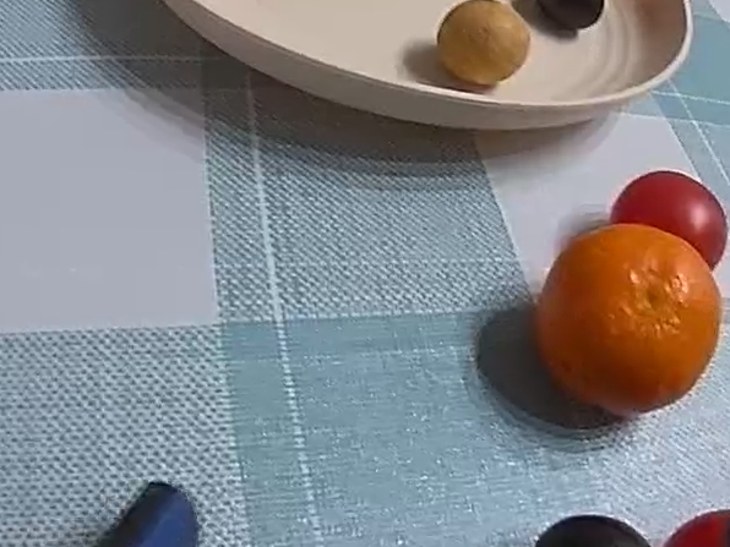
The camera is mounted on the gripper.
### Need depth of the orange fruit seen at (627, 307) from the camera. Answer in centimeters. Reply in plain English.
The orange fruit seen at (627, 307) lies at roughly 14.7 cm from the camera.

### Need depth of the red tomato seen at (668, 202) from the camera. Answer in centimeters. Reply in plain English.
The red tomato seen at (668, 202) lies at roughly 18.0 cm from the camera.

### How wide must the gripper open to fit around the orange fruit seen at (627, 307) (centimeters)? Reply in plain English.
The true width of the orange fruit seen at (627, 307) is 3.8 cm.

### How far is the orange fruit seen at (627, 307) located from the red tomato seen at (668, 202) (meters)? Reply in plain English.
The distance from the orange fruit seen at (627, 307) to the red tomato seen at (668, 202) is 0.045 m.

